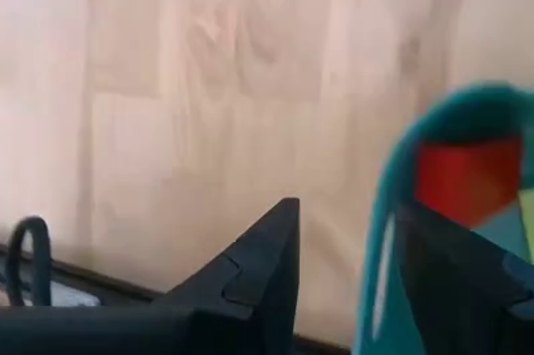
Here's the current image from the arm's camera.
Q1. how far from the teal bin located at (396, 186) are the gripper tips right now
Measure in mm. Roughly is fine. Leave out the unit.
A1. 32

